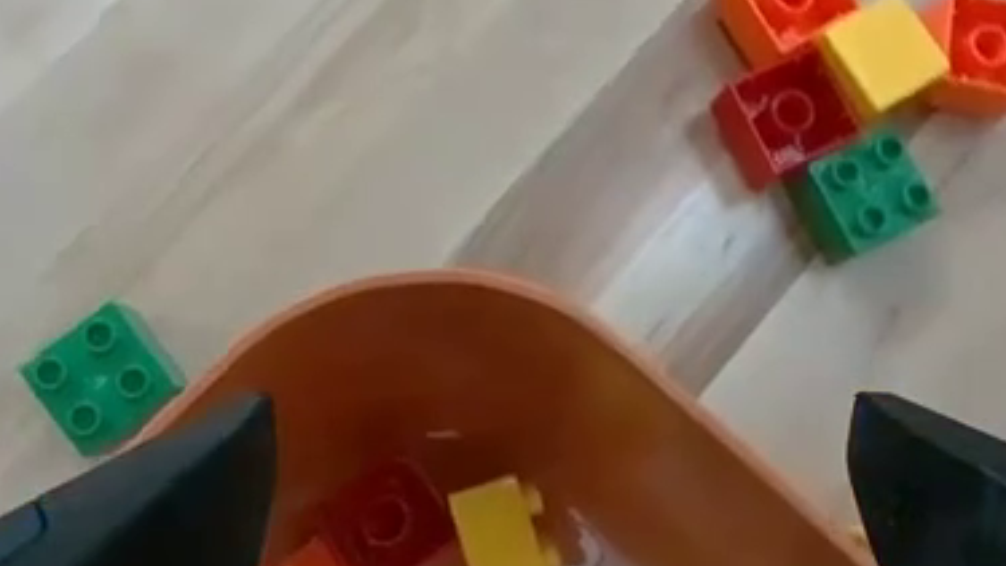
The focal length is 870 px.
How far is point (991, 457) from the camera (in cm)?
8.6
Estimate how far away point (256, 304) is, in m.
0.267
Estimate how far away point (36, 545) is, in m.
0.066
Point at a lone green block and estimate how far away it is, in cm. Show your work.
Location: (103, 371)
Edges: (54, 417), (155, 341)
Size in pixels = √((155 - 54)² + (417 - 341)²) = 126 px
Actual size ≈ 3.3 cm
Depth = focal length · actual size / size in pixels = 870 · 3.3 / 126 = 22.8 cm
